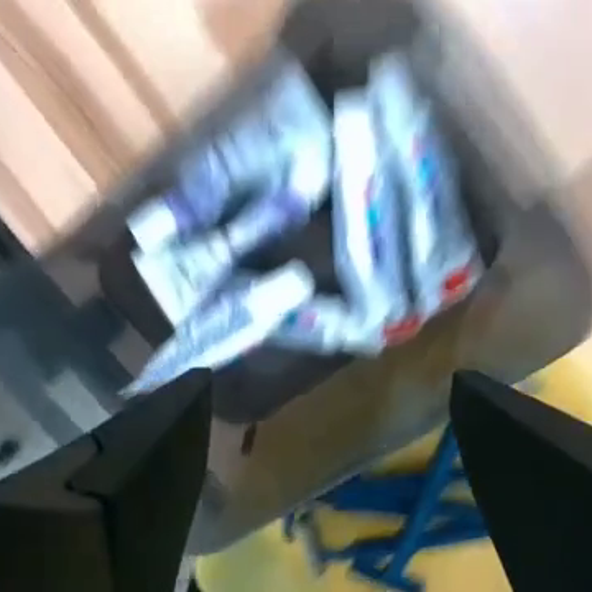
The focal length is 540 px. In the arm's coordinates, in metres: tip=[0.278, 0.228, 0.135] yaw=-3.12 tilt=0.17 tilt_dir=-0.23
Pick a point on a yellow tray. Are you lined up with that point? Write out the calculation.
Yellow tray: pixel (462, 563)
Going straight down, the gripper lands at: (356, 255)
Error right in the image: about 0.064 m
Error up in the image: about -0.169 m
Image right, in the arm's axes = (cos(yaw), sin(yaw)) = (cos(-3.12), sin(-3.12)) = (-1.000, -0.022)
Image up, in the arm's axes = (-sin(yaw), cos(yaw)) = (0.022, -1.000)
Move = error right * image right + error up * image up = 0.064 * (-1.000, -0.022) + (-0.169) * (0.022, -1.000) = (-0.068, 0.168) m
Goal = tip + move = (0.278, 0.228) + (-0.068, 0.168) = (0.210, 0.396) m
Distance to move = sqrt((-0.068)^2 + 0.168^2) = 0.181 m
Lined up (within 0.02 m)? 0.181 >= 0.02, so no
